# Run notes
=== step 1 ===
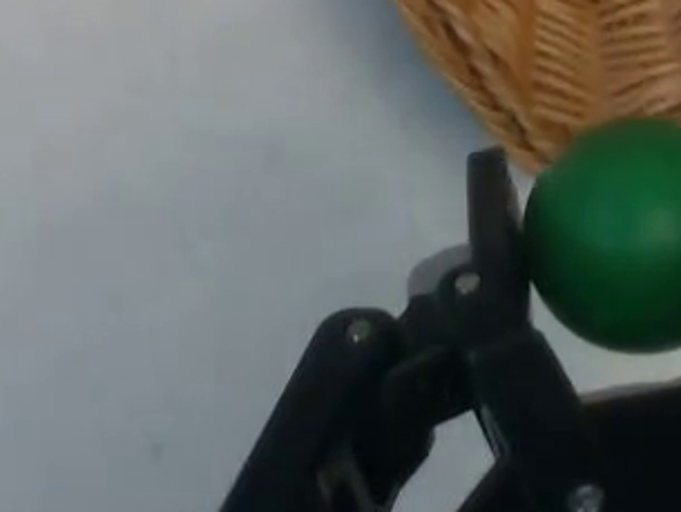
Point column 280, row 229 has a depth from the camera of 0.473 m.
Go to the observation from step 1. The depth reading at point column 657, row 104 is 0.389 m.
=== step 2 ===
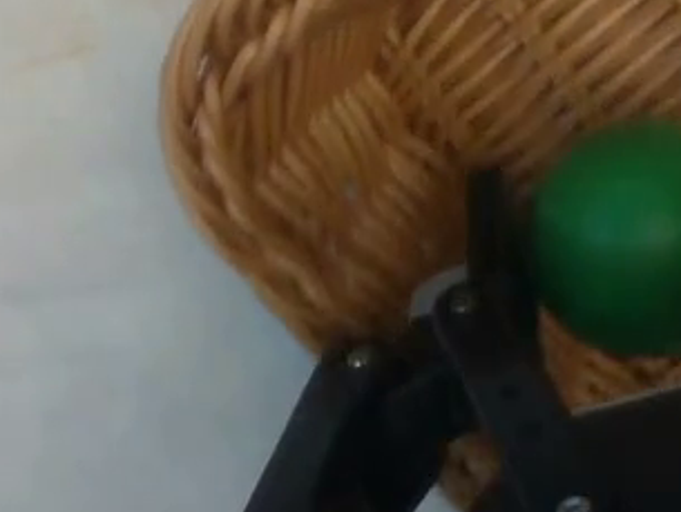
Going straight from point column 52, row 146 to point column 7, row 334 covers 0.053 m.
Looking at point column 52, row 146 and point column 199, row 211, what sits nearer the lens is point column 199, row 211.
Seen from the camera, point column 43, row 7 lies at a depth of 0.304 m.
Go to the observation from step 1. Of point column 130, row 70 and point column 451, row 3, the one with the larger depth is point column 130, row 70.
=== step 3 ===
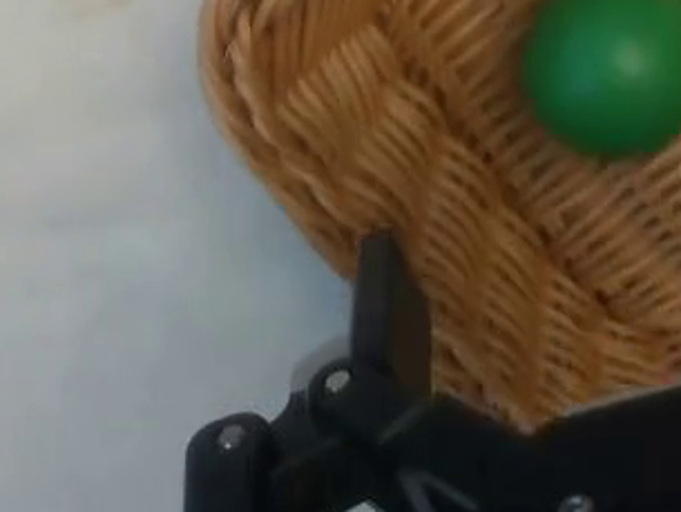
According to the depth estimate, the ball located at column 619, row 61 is 0.306 m from the camera.
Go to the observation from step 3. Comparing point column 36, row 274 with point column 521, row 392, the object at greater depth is point column 36, row 274.
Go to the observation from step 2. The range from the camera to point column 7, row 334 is 0.344 m.
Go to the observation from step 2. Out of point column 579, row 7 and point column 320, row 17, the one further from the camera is point column 579, row 7.
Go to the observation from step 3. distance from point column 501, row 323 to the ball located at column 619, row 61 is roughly 0.071 m
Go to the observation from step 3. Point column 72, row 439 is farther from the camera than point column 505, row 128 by 0.078 m.
